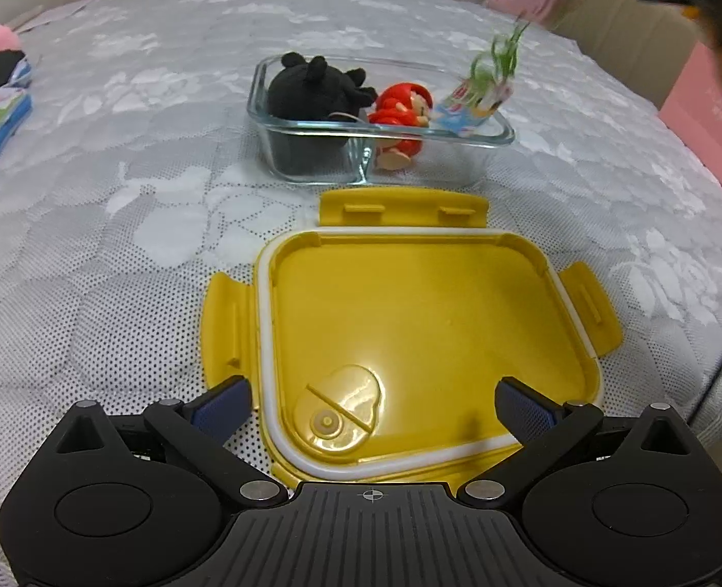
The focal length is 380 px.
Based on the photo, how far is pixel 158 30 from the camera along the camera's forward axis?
18.15 inches

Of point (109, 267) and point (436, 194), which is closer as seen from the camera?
point (109, 267)

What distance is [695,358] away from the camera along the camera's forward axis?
223mm

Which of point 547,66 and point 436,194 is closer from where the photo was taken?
point 436,194

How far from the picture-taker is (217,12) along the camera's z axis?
0.545 m

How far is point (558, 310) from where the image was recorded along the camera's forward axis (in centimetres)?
21.9

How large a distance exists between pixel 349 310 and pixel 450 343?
2.15 inches

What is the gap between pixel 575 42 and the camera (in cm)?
97.4

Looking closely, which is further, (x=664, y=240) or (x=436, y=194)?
(x=664, y=240)

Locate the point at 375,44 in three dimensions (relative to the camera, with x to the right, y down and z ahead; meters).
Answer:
(0.019, -0.374, 0.489)

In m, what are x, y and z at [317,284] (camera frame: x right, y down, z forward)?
(-0.023, -0.005, 0.202)

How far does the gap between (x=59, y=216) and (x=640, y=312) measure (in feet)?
1.430

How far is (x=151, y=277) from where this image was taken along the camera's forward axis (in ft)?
0.620

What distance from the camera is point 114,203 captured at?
0.218 m

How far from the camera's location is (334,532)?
0.170ft

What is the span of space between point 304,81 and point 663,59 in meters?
1.186

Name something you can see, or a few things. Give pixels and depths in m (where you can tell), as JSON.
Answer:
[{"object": "glass container", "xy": [382, 119]}, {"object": "black plush", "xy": [315, 86], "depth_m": 0.229}, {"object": "yellow lid", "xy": [422, 337], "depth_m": 0.192}]

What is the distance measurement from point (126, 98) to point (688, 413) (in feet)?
1.900
